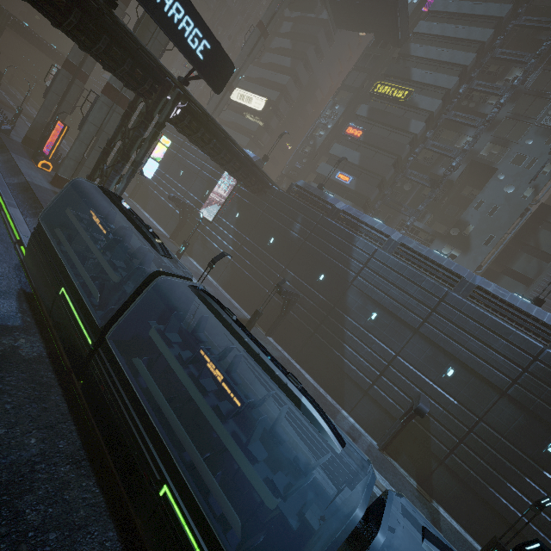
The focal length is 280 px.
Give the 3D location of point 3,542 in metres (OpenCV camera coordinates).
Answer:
(-6.12, 6.02, 6.20)

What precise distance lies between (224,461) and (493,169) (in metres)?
39.1

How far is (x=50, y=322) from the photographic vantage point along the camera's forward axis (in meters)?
12.2

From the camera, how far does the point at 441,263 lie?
20812mm

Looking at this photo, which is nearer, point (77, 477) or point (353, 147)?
point (77, 477)

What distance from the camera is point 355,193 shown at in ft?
115

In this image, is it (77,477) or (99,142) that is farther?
(99,142)

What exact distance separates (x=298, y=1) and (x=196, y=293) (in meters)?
58.5

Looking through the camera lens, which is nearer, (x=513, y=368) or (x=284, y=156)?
(x=513, y=368)

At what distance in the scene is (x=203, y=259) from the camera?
31641 mm

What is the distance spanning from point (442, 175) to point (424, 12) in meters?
25.3

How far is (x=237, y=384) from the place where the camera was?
8.46m

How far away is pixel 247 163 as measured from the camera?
24750 millimetres

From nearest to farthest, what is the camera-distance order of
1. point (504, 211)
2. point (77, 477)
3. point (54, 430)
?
point (77, 477)
point (54, 430)
point (504, 211)

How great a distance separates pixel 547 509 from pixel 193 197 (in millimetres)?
38996

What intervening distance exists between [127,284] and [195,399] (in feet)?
18.1

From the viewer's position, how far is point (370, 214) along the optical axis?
3409 cm

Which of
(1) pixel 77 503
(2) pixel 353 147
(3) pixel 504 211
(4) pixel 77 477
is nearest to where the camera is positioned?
(1) pixel 77 503

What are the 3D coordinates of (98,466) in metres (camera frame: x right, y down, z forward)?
(-5.58, 6.02, 8.70)

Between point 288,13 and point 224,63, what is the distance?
4783 centimetres

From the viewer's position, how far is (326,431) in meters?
6.26

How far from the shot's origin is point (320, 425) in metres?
6.33

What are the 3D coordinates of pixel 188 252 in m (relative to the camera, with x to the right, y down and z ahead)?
(-10.35, -2.73, 32.97)
